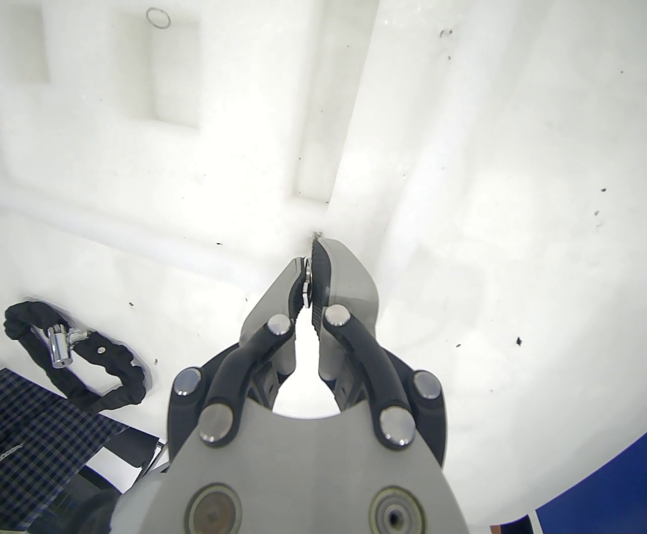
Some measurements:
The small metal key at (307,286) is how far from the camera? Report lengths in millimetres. Estimated at 116 millimetres.
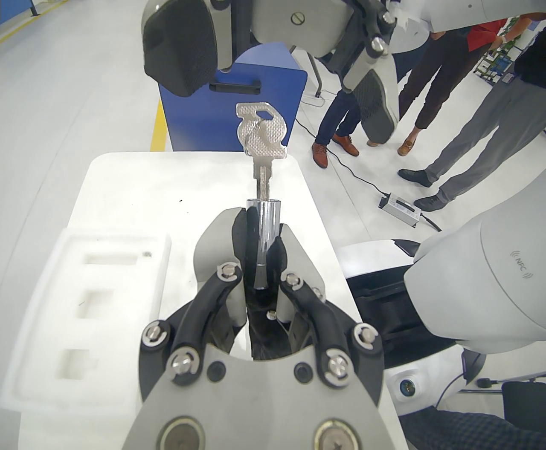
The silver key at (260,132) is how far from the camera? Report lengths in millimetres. Estimated at 112 millimetres.
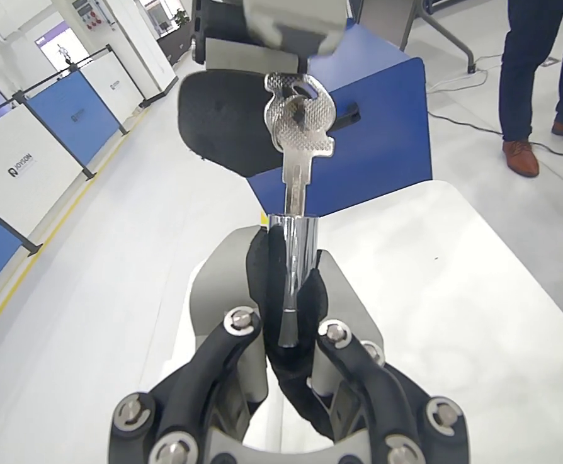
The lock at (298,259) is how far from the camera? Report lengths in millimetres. Estimated at 103 millimetres.
